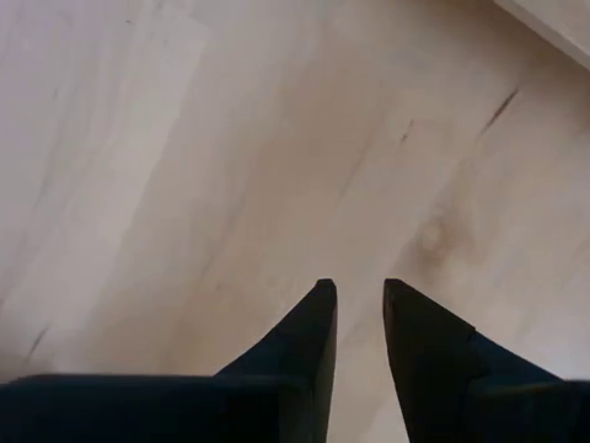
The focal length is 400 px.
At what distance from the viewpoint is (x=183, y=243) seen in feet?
0.730

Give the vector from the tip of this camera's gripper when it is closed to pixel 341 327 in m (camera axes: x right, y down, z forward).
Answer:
(0.011, 0.044, 0.131)

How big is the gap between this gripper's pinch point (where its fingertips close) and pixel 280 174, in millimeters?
114

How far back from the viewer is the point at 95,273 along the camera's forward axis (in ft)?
0.749

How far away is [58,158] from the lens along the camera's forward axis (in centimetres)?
20.9

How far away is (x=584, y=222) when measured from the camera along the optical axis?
21.7cm

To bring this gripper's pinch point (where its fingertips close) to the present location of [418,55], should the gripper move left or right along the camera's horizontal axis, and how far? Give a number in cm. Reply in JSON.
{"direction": "right", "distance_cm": 4.3}

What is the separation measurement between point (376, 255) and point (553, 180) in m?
0.106

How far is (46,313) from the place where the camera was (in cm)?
23.6

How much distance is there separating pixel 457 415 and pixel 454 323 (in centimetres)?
2.1

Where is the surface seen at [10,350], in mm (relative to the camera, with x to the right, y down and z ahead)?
(-168, 76, 243)

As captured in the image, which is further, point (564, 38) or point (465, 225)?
point (465, 225)

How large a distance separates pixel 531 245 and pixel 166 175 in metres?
0.208

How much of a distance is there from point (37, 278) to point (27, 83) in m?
0.104

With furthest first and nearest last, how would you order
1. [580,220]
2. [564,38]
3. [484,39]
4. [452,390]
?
[580,220], [484,39], [564,38], [452,390]

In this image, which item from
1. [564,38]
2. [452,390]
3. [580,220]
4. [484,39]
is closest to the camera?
[452,390]

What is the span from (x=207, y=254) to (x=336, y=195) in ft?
0.258

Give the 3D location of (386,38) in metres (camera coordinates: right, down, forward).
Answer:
(0.044, -0.088, 0.189)

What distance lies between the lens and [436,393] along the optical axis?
6.6cm

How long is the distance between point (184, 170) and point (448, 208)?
143mm

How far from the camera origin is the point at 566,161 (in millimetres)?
207

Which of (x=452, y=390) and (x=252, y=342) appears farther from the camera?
(x=252, y=342)

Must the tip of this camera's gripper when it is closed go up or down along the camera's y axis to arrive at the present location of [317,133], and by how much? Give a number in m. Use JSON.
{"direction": "up", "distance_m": 0.065}

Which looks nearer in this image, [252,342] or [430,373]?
[430,373]

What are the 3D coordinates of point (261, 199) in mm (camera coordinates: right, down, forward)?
(-18, -11, 215)

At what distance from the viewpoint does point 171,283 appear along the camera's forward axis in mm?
230

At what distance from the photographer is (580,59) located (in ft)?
0.520
